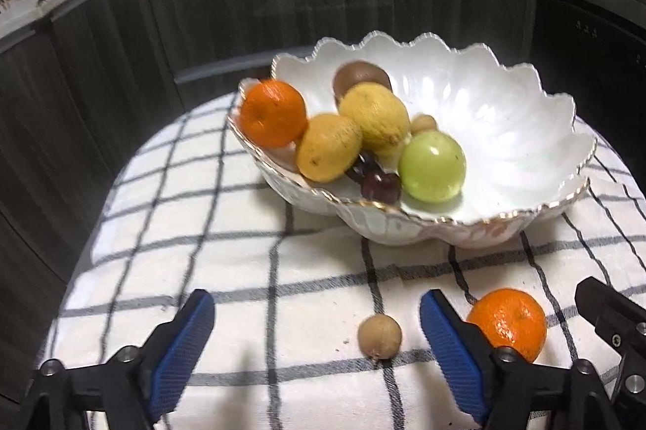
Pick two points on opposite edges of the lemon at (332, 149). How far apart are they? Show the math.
Actual span ≈ 3.6 cm
Edge pixels: (303, 136), (354, 160)
Apparent span = √((354 − 303)² + (160 − 136)²) = 56 px
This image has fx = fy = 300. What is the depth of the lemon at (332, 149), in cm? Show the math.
Depth = focal length × actual span ÷ apparent span = 300 × 3.6 ÷ 56 = 19.3 cm
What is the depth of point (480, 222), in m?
0.12
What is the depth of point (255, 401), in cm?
13.0
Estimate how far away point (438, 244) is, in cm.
18.6
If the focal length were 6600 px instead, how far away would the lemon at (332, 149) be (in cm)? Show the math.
Depth = focal length × actual span ÷ apparent span = 6600 × 3.6 ÷ 56 = 424.3 cm
